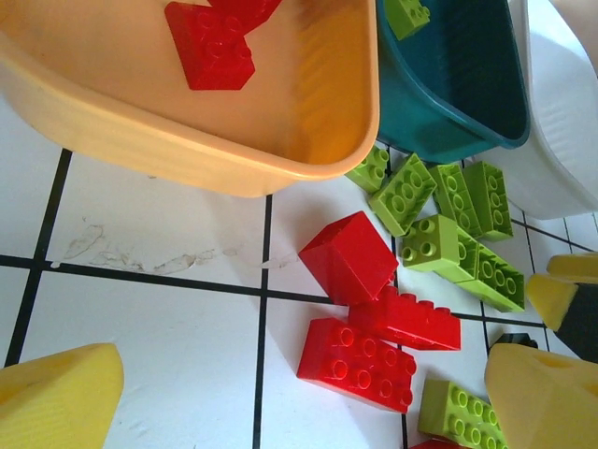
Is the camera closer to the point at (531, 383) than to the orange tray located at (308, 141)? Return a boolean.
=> True
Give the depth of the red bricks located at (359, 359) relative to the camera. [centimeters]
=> Approximately 19.1 centimeters.
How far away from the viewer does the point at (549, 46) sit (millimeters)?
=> About 443 millimeters.
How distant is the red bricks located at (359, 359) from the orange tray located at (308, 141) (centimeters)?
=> About 12.1 centimeters, straight-line.
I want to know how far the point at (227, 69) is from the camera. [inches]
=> Estimated at 7.5 inches.
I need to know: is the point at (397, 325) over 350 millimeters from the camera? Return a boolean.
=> False
